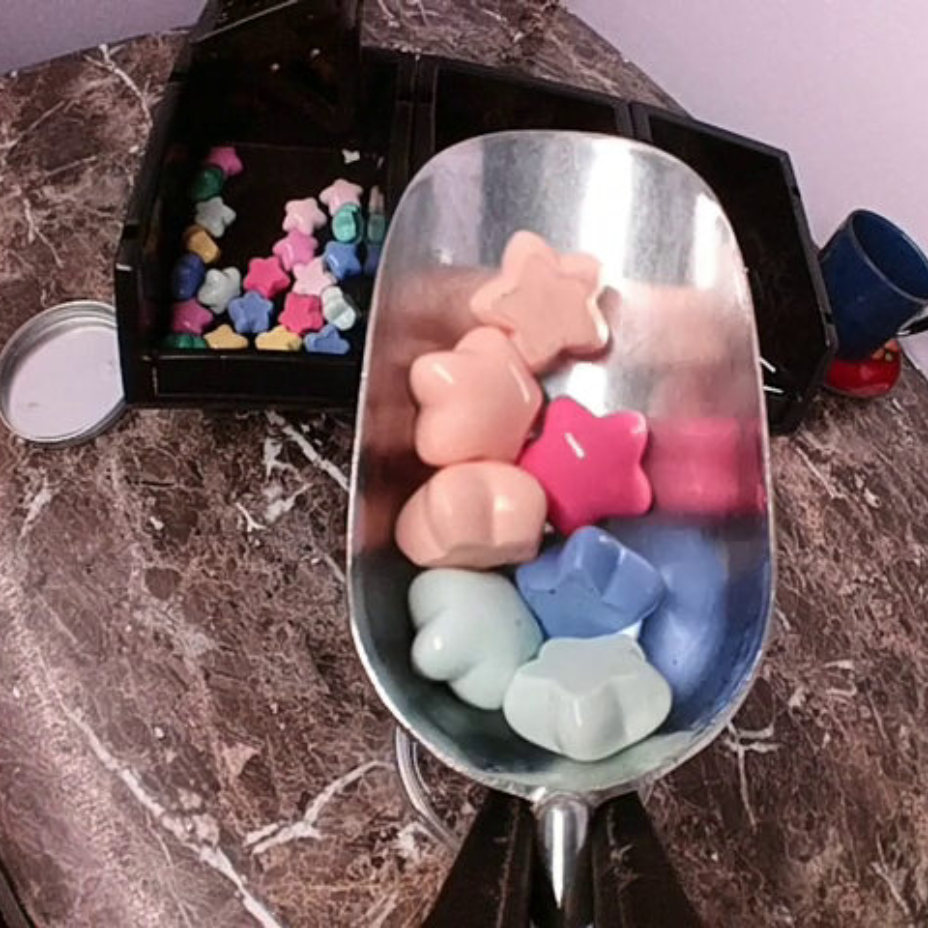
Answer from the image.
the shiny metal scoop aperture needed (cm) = 5.6
